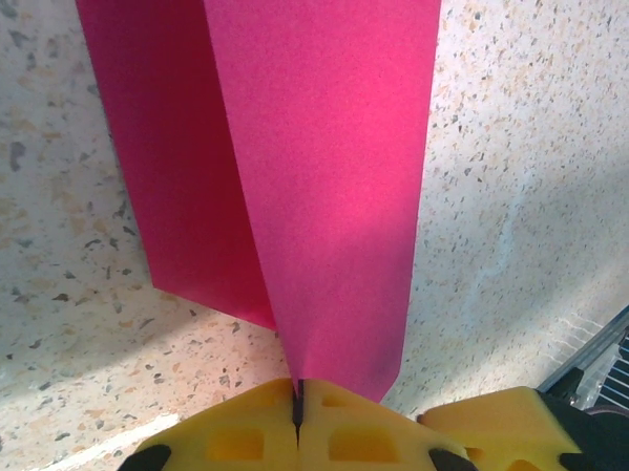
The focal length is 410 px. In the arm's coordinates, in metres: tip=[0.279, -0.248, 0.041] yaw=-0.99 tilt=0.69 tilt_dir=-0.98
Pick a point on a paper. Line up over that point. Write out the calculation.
Paper: at (321, 83)
Where the gripper would land: (227, 333)
Offset right in the picture ≈ 0.013 m
Offset up in the picture ≈ 0.066 m
Picture right, in the arm's axes = (cos(yaw), sin(yaw)) = (cos(-0.99), sin(-0.99)) = (0.549, -0.836)
Picture up, in the arm's axes = (-sin(yaw), cos(yaw)) = (0.836, 0.549)
Move = offset right × picture right + offset up × picture up = 0.013 × (0.549, -0.836) + 0.066 × (0.836, 0.549) = (0.062, 0.025) m
Goal = tip + move = (0.279, -0.248) + (0.062, 0.025) = (0.341, -0.223) m
Length of the move = √(0.062² + 0.025²) = 0.067 m
Lined up to begin with (within 0.02 m)? 0.067 ≥ 0.02, so no
